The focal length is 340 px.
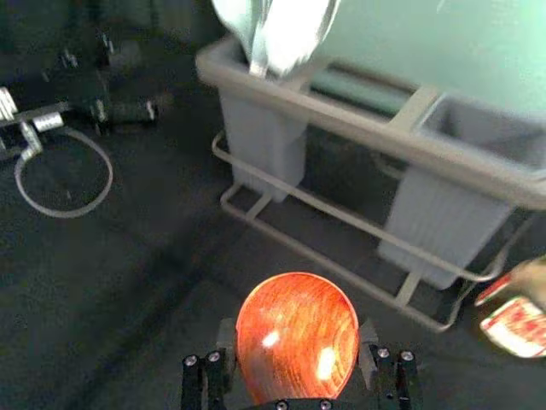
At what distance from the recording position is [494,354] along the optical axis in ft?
0.859

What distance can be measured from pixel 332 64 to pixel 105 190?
25.6 cm

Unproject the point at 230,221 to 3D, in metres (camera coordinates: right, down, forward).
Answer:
(-0.043, 0.017, 0.350)

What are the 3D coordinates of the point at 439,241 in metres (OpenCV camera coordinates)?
(0.110, 0.023, 0.219)

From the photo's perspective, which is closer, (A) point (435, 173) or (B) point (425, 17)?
(A) point (435, 173)

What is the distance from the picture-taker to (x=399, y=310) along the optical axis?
0.287 meters

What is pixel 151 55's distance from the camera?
1.871 ft

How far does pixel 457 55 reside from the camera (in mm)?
640

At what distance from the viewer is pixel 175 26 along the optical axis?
81.2 cm

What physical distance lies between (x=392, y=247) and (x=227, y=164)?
0.220 meters

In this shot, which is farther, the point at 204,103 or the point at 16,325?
the point at 204,103

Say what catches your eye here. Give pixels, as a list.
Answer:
- bowl (298,334)

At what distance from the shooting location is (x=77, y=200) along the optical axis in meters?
0.374

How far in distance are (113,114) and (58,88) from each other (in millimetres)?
54

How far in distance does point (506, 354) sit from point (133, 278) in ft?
1.054

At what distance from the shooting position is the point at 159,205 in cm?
36.6

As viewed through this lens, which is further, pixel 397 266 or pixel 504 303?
pixel 397 266

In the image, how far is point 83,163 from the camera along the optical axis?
0.406m
